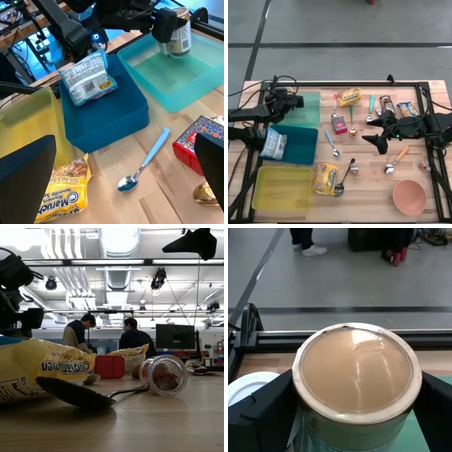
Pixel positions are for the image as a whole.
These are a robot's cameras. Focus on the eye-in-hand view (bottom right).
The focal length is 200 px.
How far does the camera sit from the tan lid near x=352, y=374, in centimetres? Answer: 9
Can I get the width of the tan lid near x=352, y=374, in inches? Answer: 2
